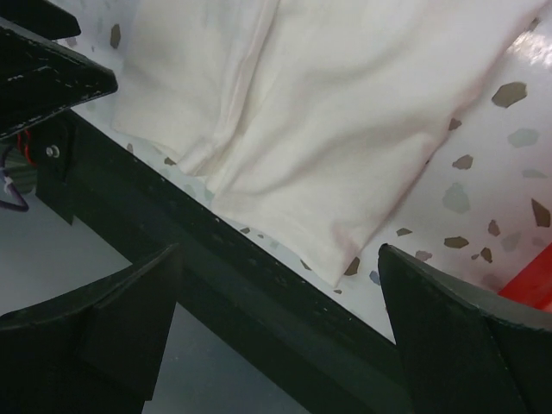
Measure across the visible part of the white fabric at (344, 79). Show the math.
Physical span: about 13.4 cm
Endpoints: (272, 26), (436, 148)
Apparent span = sqrt((436 - 272)^2 + (148 - 26)^2) = 204 px
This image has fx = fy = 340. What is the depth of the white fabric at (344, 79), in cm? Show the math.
Depth = focal length * physical span / apparent span = 340 * 13.4 / 204 = 22.3 cm
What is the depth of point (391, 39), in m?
0.198
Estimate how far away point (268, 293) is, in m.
0.290
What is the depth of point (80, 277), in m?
0.417
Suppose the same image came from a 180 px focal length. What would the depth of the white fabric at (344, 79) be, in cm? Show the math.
Depth = focal length * physical span / apparent span = 180 * 13.4 / 204 = 11.8 cm
